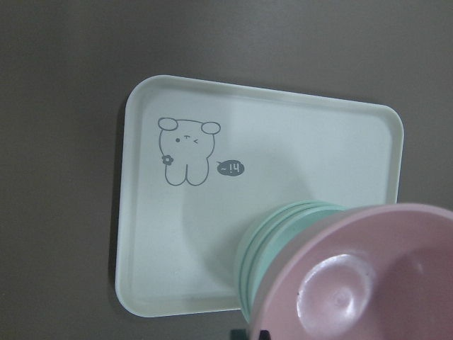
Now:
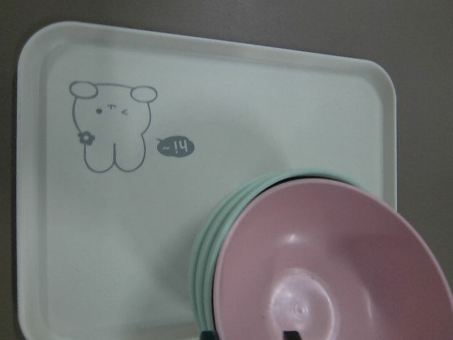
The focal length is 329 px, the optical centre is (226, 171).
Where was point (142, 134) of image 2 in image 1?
[207, 158]
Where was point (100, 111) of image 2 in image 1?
[178, 140]
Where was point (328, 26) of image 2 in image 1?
[354, 75]
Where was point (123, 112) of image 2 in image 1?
[195, 141]
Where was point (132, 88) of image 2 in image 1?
[202, 123]
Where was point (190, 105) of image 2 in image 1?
[243, 137]
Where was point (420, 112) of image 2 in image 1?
[422, 146]
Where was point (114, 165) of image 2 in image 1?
[185, 180]
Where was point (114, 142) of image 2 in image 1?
[186, 163]
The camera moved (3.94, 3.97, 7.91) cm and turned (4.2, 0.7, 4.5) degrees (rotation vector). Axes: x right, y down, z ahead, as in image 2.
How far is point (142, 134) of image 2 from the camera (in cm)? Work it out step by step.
Same point in image 1: (207, 158)
Lens distortion: small
Without the rotation = (207, 158) rotated by (-4.2, -0.7, -4.5) degrees = (203, 184)
Shift in x = 203 - 142 = 61 px
Pixels from centre = 203 - 226 = -23 px
Depth = (focal length * move right - pixels from centre * move ahead) / shift = (329 * 3.94 - (-23) * 7.91) / 61 = (1296.26 - (-181.93)) / 61 = 1478.19 / 61 = 24.2 cm
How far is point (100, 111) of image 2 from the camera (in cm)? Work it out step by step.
Same point in image 1: (178, 140)
Lens distortion: small
Without the rotation = (178, 140) rotated by (-4.2, -0.7, -4.5) degrees = (173, 168)
Shift in x = 173 - 100 = 73 px
Pixels from centre = 173 - 226 = -53 px
Depth = (focal length * move right - pixels from centre * move ahead) / shift = (329 * 3.94 - (-53) * 7.91) / 73 = (1296.26 - (-419.23)) / 73 = 1715.49 / 73 = 23.5 cm
